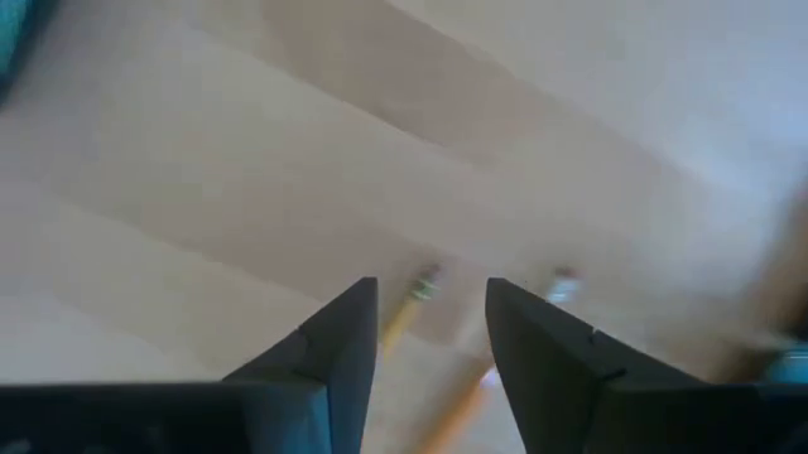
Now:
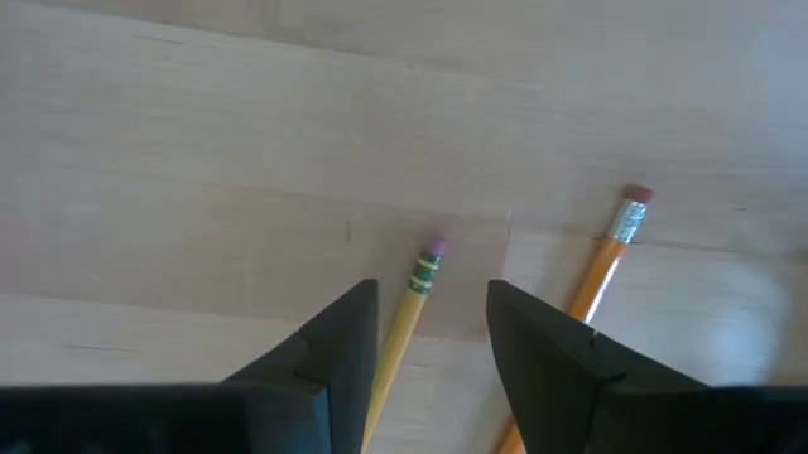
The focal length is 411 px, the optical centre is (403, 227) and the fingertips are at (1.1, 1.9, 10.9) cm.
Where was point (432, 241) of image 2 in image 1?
[432, 268]
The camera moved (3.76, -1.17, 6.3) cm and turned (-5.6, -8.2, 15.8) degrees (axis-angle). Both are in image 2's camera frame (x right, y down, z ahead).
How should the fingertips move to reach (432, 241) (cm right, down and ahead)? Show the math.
In image 1: (432, 268)
Lens distortion: small
With the camera's turn undone = (432, 268) rotated by (5.6, 8.2, -15.8) degrees = (496, 211)
Shift in x = 496 − 432 = 64 px
Pixels from centre = 496 − 403 = 93 px
Depth = (focal length × move right − pixels from centre × move ahead) ÷ shift = (411 × 3.76 − 93 × 6.3) ÷ 64 = (1545.36 − 585.9) ÷ 64 = 959.46 ÷ 64 = 15.0 cm
Right of the camera = (x − centre x) × depth ÷ focal length = (432 − 403) × 15.0 ÷ 411 = 1.1 cm
Down from the camera = (y − centre y) × depth ÷ focal length = (241 − 227) × 15.0 ÷ 411 = 0.5 cm
Offset = (right, down, depth) − fingertips = (1.1, 0.5, 15.0) − (1.1, 1.9, 10.9) = (0.0, -1.4, 4.1) cm
Would the fingertips close on that exact spot? no
